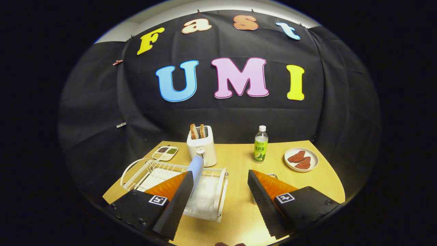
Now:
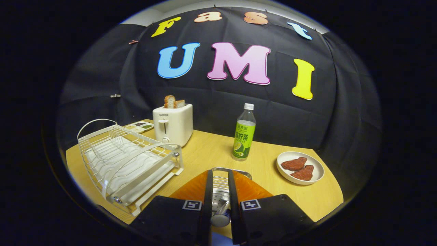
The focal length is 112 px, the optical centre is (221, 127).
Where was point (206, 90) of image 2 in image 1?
[215, 108]
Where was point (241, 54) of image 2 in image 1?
[241, 70]
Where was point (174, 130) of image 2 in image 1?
[210, 155]
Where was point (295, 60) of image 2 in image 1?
[287, 66]
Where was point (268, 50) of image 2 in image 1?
[264, 62]
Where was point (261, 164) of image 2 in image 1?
[273, 162]
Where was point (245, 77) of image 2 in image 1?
[248, 92]
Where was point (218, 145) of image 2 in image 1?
[240, 154]
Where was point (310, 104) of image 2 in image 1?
[303, 103]
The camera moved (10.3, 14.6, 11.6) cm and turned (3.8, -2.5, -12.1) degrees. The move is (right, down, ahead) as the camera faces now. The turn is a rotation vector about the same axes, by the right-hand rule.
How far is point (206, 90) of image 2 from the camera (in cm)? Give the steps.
Match in image 1: (215, 108)
Lens distortion: too large to triangulate
Depth by eye: about 59.0 cm
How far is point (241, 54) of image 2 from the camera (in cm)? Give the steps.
Match in image 1: (241, 70)
Lens distortion: too large to triangulate
Depth by eye: about 49.3 cm
